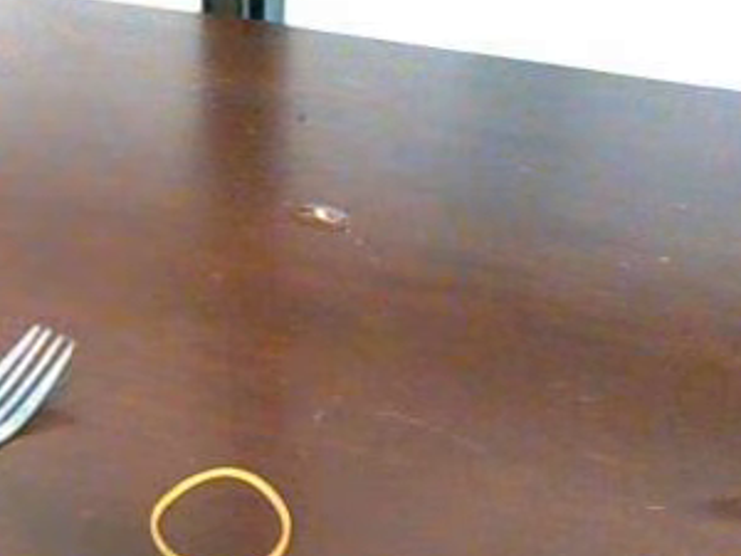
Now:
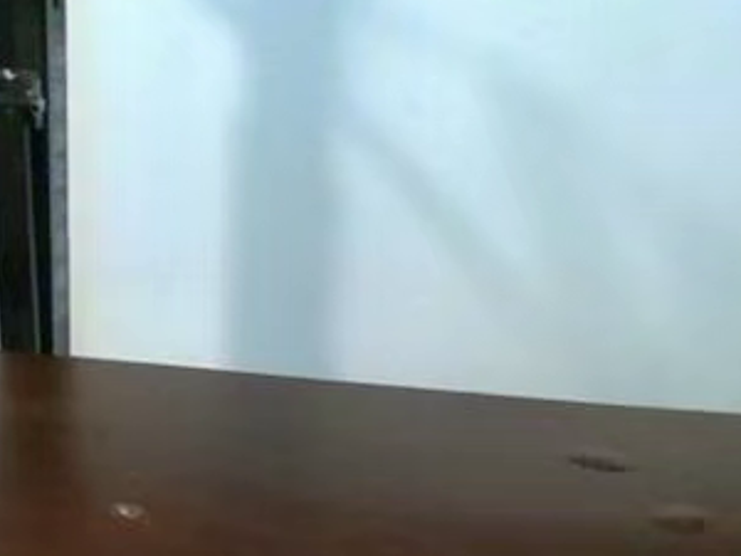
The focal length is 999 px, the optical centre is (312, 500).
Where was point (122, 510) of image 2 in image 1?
[318, 212]
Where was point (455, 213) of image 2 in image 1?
out of view
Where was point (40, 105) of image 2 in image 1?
out of view
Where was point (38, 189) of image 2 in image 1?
out of view
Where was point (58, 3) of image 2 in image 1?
out of view
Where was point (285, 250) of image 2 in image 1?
out of view
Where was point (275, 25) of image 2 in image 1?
out of view
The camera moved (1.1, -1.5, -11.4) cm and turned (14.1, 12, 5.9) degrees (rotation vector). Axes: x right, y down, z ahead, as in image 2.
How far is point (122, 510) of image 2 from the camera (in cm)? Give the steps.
Match in image 1: (318, 212)
Lens distortion: small
Corrected for the turn = (318, 212) rotated by (-14.1, -12, -5.9) degrees = (92, 474)
Shift in y = 474 - 510 = -36 px
Pixels from centre = 474 - 500 = -26 px
Depth = (focal length · move down - pixels from centre · move ahead) / shift = (999 · (-1.5) - (-26) · (-11.4)) / (-36) = (-1498.5 - 296.4) / (-36) = -1794.9 / (-36) = 49.9 cm
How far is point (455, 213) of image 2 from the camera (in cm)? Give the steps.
Match in image 1: out of view, so can't triangulate
Depth ≈ 93.8 cm
